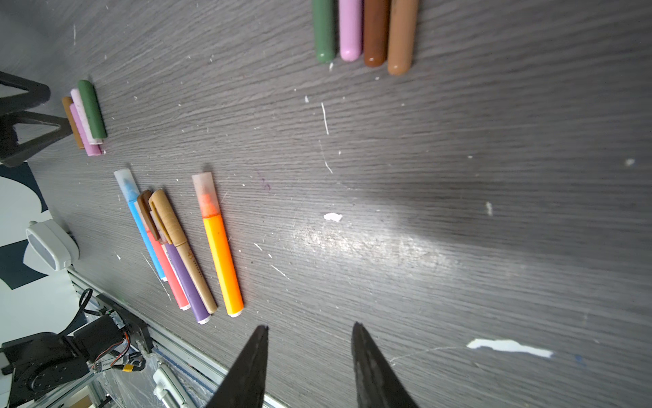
Q1. how should the end effector move to reach the green pen @ (327, 57), relative to itself
A1. right: 0.9 cm / up: 9.8 cm / forward: 7.4 cm

Q2. My camera shows the pink pen @ (91, 149); should I move up or down in this frame to point straight at it?
A2. up

Q3. What 3D move, in the hand's own frame, puts the fingertips on the brown pen @ (404, 54)?
A3. right: 4.1 cm / up: 9.8 cm / forward: 5.3 cm

Q4. Which way should I jog the tool to line it up with the pink pen @ (91, 149), left or right?
A4. left

Q5. whats the distance gripper tips -> the blue pen @ (123, 174)
A5. approximately 28.7 cm

Q6. In a straight line, how far is the tan pen @ (159, 203) from the fingertips?
A6. approximately 21.7 cm

